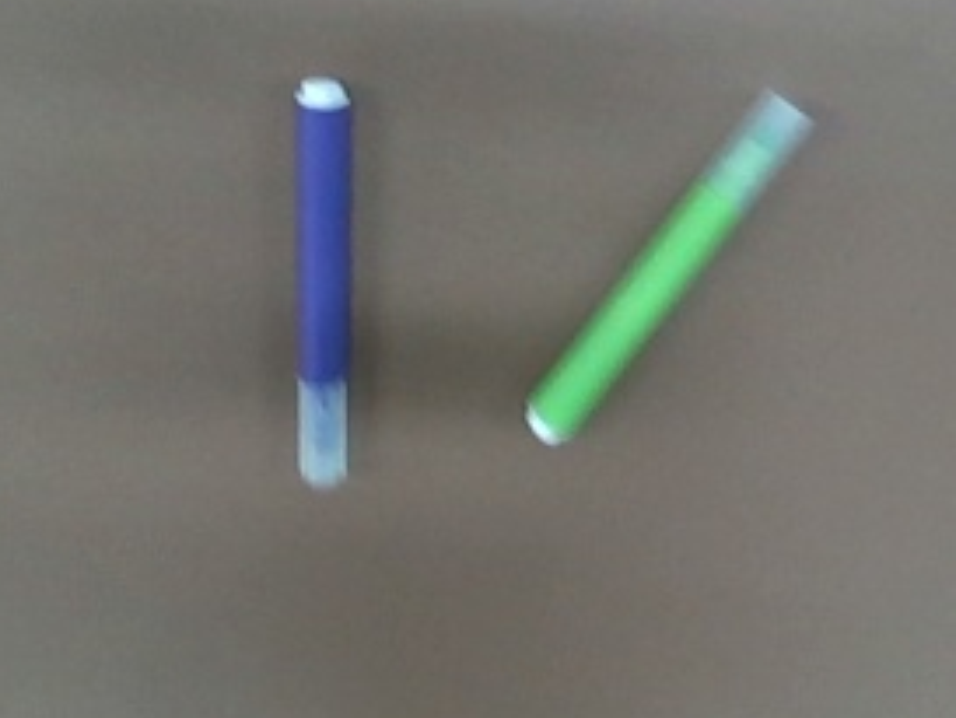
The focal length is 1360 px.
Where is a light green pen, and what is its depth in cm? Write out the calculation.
Location: (723, 194)
Edge pixels: (536, 436), (791, 106)
Size in pixels = √((791 - 536)² + (436 - 106)²) = 417 px
True size ≈ 12.4 cm
Distance = focal length · true size / size in pixels = 1360 · 12.4 / 417 = 40.4 cm
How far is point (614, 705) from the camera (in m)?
0.467
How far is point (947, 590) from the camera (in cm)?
45.1
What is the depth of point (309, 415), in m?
0.413
